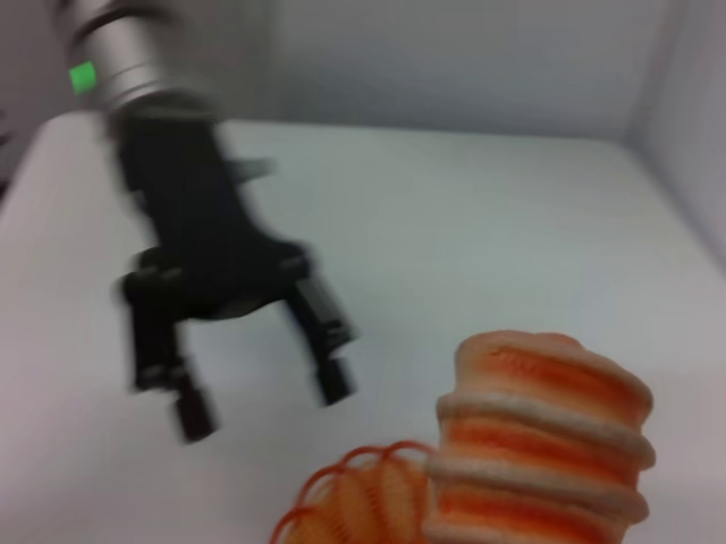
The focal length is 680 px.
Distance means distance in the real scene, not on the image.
distance from the spot at pixel column 579, row 164 to the spot at pixel column 675, row 419 is roughly 31.0 centimetres
The nearer to the camera, of the spot at pixel column 10, row 319 and the spot at pixel column 682, row 277, is the spot at pixel column 10, row 319.
The spot at pixel column 555, row 24 appears at a camera distance of 67.0 centimetres.
